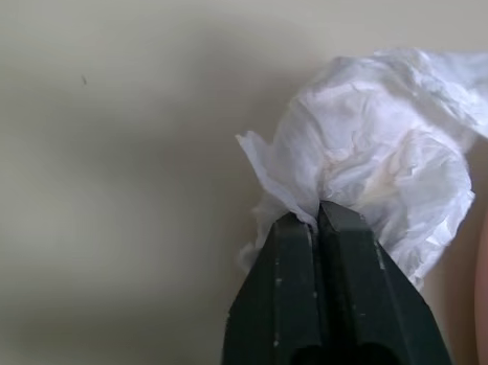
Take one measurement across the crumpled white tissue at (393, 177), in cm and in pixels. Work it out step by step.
Actual size ≈ 5.2 cm
Opposite edges: (314, 79), (447, 245)
Size in pixels = √((447 - 314)² + (245 - 79)²) = 213 px
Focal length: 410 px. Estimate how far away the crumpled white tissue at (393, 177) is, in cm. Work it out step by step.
Distance from the camera = focal length × actual size / size in pixels = 410 × 5.2 / 213 = 10.0 cm
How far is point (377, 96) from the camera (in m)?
0.102
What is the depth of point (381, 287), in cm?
6.4
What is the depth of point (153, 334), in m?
0.088
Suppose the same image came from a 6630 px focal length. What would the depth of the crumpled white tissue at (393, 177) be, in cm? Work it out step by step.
Distance from the camera = focal length × actual size / size in pixels = 6630 × 5.2 / 213 = 161.9 cm
